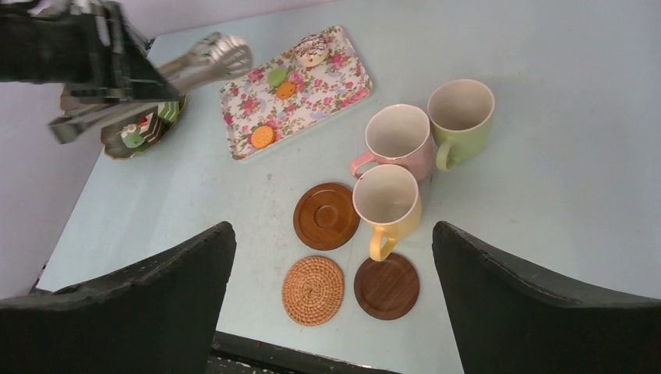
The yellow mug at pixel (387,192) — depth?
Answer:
46.0 centimeters
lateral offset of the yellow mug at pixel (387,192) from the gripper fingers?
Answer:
Right: 7.4 centimeters
